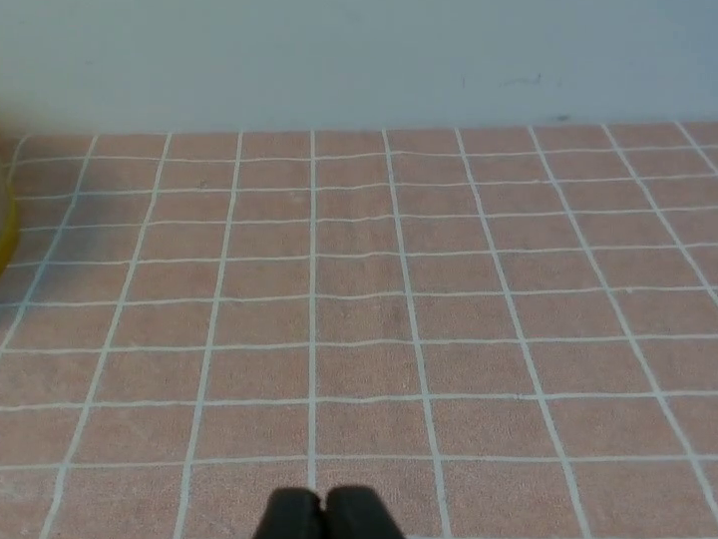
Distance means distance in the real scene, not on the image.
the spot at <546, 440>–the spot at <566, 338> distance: 7 centimeters.
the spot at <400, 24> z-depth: 58 centimeters.
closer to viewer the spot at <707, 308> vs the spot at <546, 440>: The spot at <546, 440>.
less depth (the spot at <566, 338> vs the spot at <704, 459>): The spot at <704, 459>.
